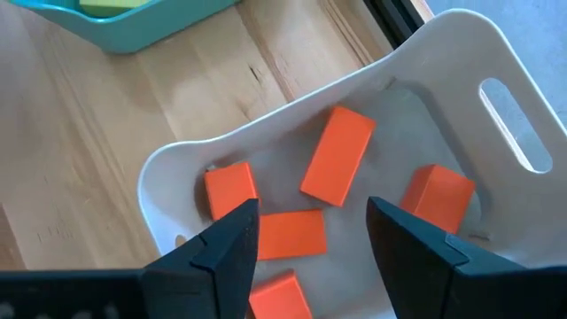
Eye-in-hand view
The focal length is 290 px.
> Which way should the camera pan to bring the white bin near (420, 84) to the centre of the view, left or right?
right
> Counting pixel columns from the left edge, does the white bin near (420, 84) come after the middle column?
yes
